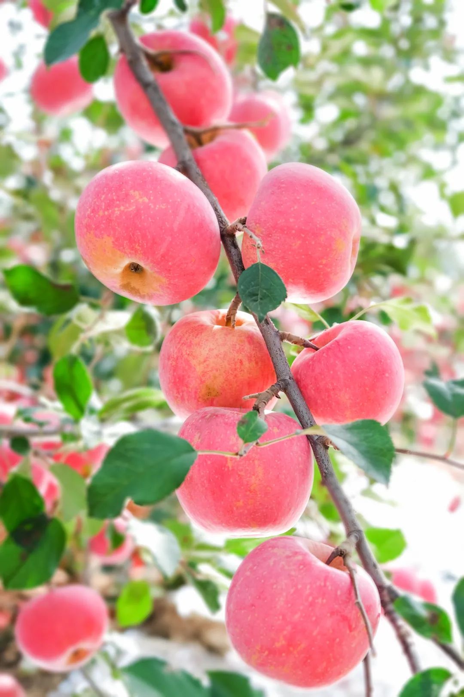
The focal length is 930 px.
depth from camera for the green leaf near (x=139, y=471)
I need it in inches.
Approximately 18.9 in.

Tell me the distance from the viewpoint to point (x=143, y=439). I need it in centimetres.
Approximately 48.9 cm.

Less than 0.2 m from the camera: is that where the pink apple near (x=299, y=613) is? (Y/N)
N.

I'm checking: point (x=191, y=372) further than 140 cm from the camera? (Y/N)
N.

